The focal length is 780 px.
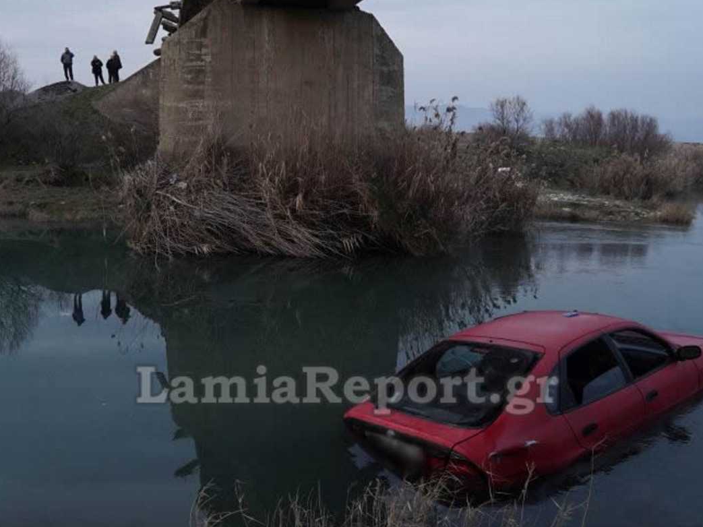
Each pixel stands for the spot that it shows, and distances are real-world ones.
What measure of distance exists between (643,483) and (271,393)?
3.53 meters

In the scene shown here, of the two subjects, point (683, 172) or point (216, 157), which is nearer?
point (216, 157)

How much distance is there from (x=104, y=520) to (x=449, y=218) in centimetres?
1175

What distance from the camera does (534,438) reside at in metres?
5.30

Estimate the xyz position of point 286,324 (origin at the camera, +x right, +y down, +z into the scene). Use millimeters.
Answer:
(-875, 825, 10604)

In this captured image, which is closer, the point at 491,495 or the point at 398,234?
the point at 491,495

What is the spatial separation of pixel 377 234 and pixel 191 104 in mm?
4695

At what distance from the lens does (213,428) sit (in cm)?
680

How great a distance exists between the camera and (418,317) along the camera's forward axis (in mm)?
10998

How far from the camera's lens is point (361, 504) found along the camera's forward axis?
510 cm

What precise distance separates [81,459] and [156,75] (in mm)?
25142

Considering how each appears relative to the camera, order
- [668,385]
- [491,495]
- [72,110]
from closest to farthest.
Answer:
[491,495] → [668,385] → [72,110]

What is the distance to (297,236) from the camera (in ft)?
50.1

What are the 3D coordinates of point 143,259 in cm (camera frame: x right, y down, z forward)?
(-416, -9, 1566)

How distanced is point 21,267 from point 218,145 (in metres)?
4.48

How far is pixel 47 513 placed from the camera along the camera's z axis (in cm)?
527

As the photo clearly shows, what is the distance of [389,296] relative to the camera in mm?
12277

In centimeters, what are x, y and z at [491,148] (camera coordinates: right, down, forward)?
(335, -275, 1877)

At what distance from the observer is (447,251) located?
53.3 ft

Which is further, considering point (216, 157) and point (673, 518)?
point (216, 157)

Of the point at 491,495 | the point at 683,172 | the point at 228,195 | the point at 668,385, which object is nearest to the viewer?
the point at 491,495

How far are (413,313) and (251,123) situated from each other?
22.5ft

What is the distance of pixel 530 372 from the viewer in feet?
18.3
